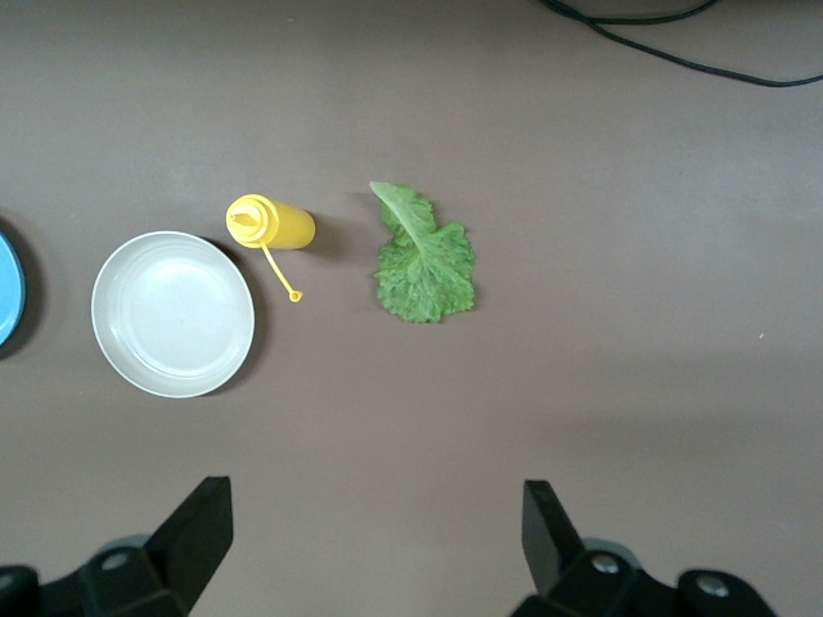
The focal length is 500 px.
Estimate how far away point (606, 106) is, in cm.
54.1
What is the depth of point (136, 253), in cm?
58.3
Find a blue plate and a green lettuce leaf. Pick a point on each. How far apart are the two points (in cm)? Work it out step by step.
Blue plate: pixel (13, 286), depth ≈ 59.7 cm
Green lettuce leaf: pixel (427, 262), depth ≈ 55.4 cm
Gap across the image ≈ 50.1 cm
Depth gap = 59.7 - 55.4 = 4.3 cm
Straight-line distance = √(gap across the image² + depth gap²) = √(50.1² + 4.3²) = 50.3 cm
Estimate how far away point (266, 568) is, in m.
0.636
